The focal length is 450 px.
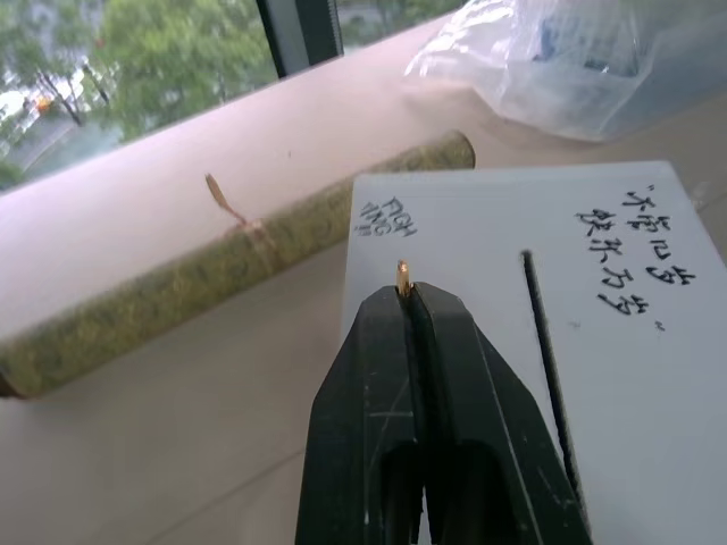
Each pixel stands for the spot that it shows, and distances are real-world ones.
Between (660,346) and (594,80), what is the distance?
296mm

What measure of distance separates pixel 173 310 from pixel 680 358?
25.4 cm

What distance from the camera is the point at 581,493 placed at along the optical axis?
94 mm

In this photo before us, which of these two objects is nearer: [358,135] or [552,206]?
[552,206]

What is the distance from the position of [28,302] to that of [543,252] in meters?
0.327

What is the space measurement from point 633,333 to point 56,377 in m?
0.291

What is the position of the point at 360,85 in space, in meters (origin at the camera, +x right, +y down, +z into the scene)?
(-0.005, -0.167, 0.412)

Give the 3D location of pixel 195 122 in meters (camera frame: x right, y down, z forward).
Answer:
(-0.154, -0.134, 0.412)

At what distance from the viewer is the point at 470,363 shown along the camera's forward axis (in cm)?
6.7

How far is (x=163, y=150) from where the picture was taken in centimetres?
39.0

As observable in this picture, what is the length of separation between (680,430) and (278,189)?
0.970 feet

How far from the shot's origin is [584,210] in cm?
14.2

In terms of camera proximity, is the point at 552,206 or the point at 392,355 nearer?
the point at 392,355

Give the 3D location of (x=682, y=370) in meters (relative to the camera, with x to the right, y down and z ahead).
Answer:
(0.076, 0.024, 0.109)

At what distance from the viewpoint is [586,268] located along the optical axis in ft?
0.422

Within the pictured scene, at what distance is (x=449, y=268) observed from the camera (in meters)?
0.131

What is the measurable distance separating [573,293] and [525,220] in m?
0.028

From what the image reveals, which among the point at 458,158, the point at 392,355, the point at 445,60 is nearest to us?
the point at 392,355

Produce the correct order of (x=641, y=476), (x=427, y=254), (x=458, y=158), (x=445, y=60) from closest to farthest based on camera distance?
1. (x=641, y=476)
2. (x=427, y=254)
3. (x=458, y=158)
4. (x=445, y=60)

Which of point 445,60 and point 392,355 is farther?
point 445,60

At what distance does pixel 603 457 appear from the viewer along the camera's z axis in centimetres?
9.7

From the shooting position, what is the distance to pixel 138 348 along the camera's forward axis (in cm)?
27.6

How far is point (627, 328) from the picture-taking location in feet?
0.383
